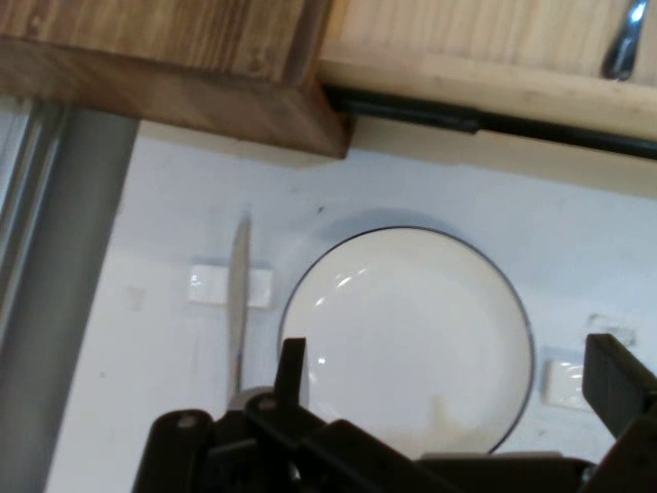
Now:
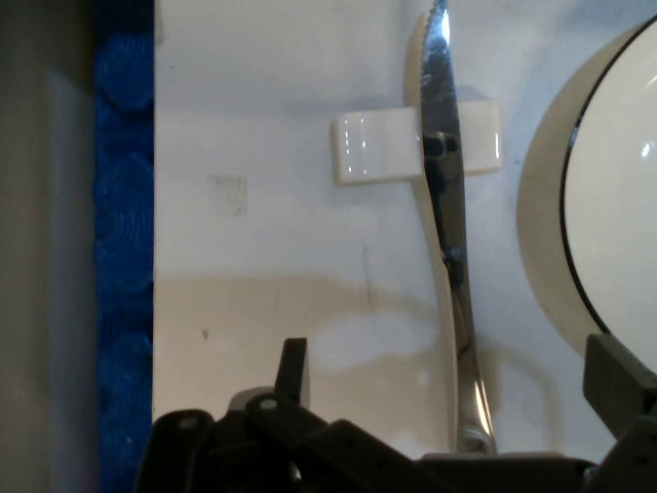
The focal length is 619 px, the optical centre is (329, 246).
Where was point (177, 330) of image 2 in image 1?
[87, 371]
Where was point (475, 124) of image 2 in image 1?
[256, 281]
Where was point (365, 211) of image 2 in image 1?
[201, 320]
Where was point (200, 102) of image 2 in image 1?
[132, 246]
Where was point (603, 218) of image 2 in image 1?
[312, 344]
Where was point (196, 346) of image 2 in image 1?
[94, 382]
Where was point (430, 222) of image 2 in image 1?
[233, 332]
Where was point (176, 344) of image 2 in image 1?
[84, 379]
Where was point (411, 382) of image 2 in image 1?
hidden
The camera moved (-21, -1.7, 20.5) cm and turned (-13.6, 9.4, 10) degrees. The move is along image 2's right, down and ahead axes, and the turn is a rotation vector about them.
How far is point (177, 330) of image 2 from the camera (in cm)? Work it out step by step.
In image 1: (87, 371)
Lens distortion: small
With the camera's turn undone = (87, 371) rotated by (13.6, -9.4, -10) degrees = (-15, 278)
Parallax in x = -15 - 177 = -192 px
Pixels from centre = -15 - 329 = -344 px
Depth = (focal length * move right - pixels from centre * move ahead) / parallax = (619 * (-21) - (-344) * 20.5) / (-192) = (-12999 - (-7052)) / (-192) = -5947 / (-192) = 31.0 cm
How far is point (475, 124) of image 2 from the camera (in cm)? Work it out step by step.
In image 1: (256, 281)
Lens distortion: small
With the camera's turn undone = (256, 281) rotated by (13.6, -9.4, -10) degrees = (143, 154)
Parallax in x = 143 - 475 = -332 px
Pixels from centre = 143 - 329 = -186 px
Depth = (focal length * move right - pixels from centre * move ahead) / parallax = (619 * (-21) - (-186) * 20.5) / (-332) = (-12999 - (-3813)) / (-332) = -9186 / (-332) = 27.7 cm
